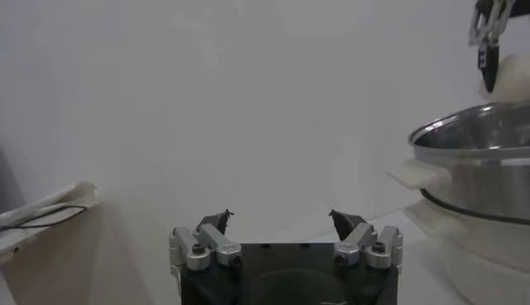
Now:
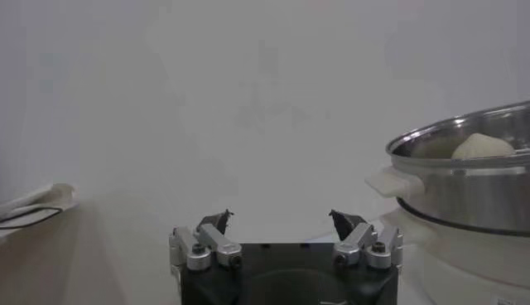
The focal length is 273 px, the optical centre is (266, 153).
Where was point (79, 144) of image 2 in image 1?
[100, 144]
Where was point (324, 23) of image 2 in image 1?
[338, 14]
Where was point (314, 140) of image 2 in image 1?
[331, 133]
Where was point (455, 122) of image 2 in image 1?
[479, 110]
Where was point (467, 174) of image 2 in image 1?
[496, 164]
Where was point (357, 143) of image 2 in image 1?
[375, 135]
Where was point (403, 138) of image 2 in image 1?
[426, 128]
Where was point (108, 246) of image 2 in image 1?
[130, 242]
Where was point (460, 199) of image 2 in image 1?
[491, 189]
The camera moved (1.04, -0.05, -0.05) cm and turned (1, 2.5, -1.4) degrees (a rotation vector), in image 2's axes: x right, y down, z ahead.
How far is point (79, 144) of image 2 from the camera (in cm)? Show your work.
Match in image 1: (100, 144)
Lens distortion: small
Without the rotation = (100, 144) rotated by (-1, -2.5, 1.4) degrees = (84, 144)
Shift in x = 84 - 79 = 5 px, too small to triangulate
Estimated depth ≈ 61.0 cm
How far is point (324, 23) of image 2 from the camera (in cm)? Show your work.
Match in image 1: (338, 14)
Lens distortion: small
Without the rotation = (338, 14) rotated by (-1, -2.5, 1.4) degrees = (328, 23)
Shift in x = 328 - 324 = 4 px, too small to triangulate
Estimated depth ≈ 57.9 cm
